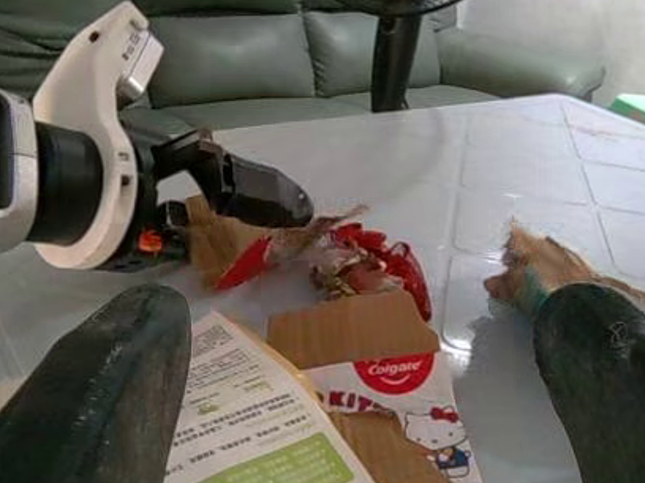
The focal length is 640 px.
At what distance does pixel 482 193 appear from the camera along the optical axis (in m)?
0.521

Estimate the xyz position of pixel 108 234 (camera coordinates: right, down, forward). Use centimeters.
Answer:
(-8.9, -0.3, 26.7)

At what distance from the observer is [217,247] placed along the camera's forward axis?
339mm

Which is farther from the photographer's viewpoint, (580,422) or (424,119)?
(424,119)

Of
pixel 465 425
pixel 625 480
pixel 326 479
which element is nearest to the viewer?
pixel 625 480

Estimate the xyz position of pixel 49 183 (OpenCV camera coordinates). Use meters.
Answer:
(-0.106, -0.022, 0.249)

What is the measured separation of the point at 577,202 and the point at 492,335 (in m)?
0.242

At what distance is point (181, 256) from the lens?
32.9 cm

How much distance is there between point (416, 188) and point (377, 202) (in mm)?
51

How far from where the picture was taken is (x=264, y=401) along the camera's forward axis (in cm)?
23.6

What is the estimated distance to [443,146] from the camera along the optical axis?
60.8cm

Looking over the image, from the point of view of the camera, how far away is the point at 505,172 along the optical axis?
1.878 ft

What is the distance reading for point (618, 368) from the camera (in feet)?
0.255

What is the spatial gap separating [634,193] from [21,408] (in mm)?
594

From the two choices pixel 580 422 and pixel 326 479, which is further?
pixel 326 479

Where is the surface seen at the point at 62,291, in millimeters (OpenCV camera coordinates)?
(-132, 25, 323)

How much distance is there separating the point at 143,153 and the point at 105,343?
222 millimetres

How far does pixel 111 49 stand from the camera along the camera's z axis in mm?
297

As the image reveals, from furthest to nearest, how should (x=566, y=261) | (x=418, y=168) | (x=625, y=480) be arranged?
(x=418, y=168) > (x=566, y=261) > (x=625, y=480)

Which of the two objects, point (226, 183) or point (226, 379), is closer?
point (226, 379)

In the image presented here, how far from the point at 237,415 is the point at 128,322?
15.5 cm

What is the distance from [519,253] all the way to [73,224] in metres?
0.232

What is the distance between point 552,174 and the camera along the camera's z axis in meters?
0.586
